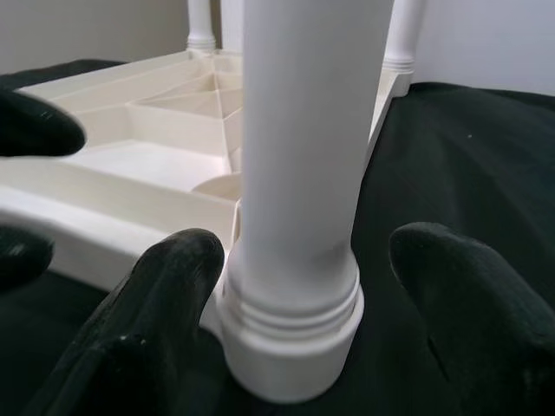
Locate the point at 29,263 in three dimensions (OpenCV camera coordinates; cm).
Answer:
(-7.5, 1.9, 10.5)

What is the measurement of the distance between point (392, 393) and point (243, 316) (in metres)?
0.068

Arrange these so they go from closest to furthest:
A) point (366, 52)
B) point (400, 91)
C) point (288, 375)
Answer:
point (366, 52) < point (288, 375) < point (400, 91)

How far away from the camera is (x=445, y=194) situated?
26.3cm

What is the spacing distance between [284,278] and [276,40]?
0.068 m

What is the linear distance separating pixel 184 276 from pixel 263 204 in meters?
0.036

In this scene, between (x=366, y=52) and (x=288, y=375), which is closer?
(x=366, y=52)

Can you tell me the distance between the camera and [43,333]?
154 millimetres

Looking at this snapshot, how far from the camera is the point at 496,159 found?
1.034ft

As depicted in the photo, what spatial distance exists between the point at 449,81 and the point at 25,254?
57.9cm

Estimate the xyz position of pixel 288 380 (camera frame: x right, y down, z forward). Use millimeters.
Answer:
(3, 61, 120)

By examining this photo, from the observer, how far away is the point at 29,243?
0.107m

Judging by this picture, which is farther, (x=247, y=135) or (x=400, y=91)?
(x=400, y=91)

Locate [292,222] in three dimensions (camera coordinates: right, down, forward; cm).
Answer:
(0.4, 0.6, 10.0)

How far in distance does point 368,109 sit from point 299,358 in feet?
0.264

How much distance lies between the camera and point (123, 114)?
1.059 feet

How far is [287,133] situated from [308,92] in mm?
11

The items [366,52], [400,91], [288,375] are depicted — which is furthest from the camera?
[400,91]

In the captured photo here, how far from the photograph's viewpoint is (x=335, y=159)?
0.303 feet

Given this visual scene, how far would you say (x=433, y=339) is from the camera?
0.080 meters

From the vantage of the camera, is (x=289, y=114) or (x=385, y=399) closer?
(x=289, y=114)

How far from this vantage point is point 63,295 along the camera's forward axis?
0.558 feet

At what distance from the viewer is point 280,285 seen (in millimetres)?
111
